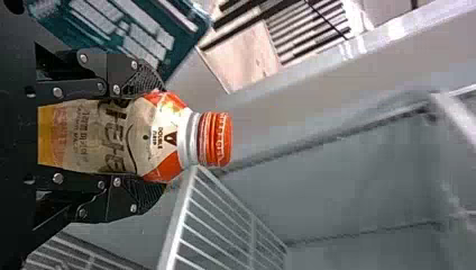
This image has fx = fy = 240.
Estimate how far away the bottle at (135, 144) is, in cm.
14.5
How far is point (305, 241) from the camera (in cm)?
50.6
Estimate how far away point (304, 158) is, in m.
0.327
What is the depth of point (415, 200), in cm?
38.0
